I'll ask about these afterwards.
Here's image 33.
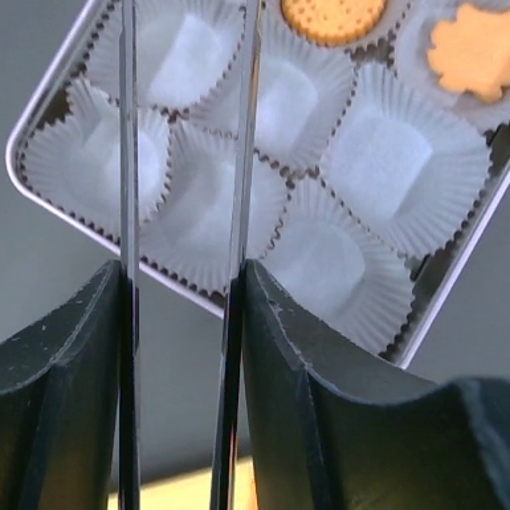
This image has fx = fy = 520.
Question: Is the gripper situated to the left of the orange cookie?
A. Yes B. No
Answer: A

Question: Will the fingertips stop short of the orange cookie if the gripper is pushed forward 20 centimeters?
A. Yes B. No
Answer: B

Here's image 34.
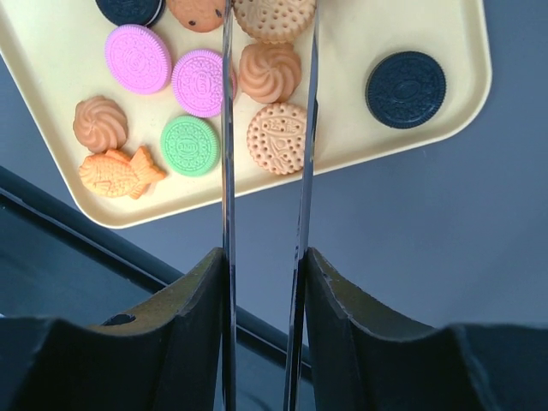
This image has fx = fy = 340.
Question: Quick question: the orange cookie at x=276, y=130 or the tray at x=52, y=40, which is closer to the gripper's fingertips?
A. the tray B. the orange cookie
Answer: B

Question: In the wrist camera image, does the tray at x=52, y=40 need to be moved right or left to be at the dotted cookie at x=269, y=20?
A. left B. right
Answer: B

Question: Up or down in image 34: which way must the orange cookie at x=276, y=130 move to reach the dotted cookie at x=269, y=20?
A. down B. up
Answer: B

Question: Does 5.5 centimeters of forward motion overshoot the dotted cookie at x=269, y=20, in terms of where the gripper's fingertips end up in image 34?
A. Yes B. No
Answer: B

